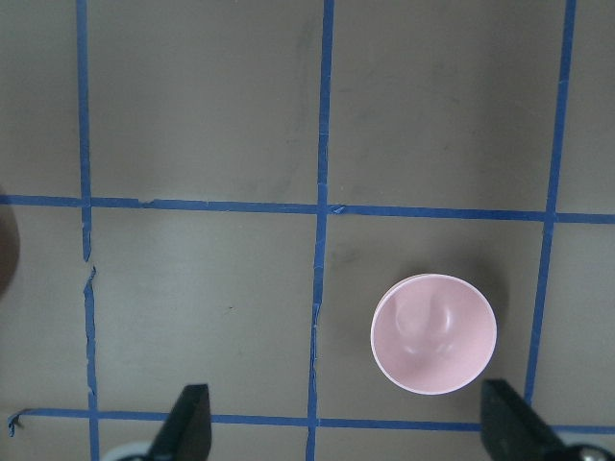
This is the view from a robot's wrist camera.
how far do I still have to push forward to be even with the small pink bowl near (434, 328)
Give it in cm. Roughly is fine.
approximately 31 centimeters
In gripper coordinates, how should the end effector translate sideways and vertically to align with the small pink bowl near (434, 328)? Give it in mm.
right by 119 millimeters; down by 78 millimeters
